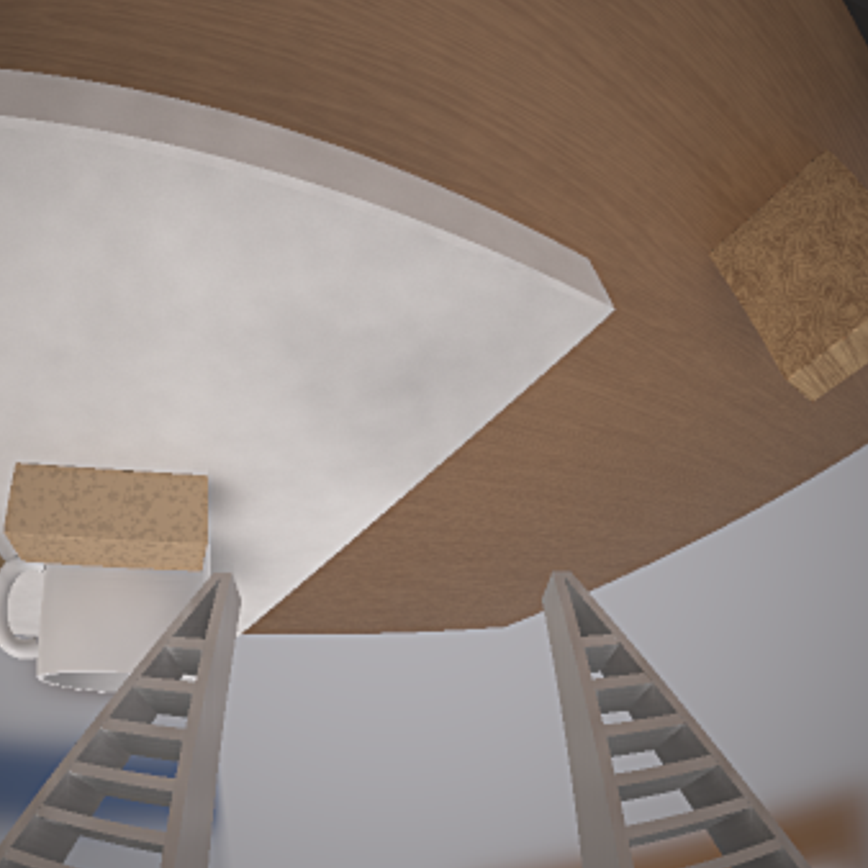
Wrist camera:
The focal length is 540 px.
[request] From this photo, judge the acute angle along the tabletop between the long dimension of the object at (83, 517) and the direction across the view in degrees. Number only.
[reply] 26
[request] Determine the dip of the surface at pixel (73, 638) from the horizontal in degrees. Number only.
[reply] 89
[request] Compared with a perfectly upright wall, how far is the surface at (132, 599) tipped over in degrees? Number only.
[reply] 1
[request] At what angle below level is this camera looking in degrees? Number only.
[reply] 30
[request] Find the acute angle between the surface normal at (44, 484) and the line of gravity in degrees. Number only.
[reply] 90
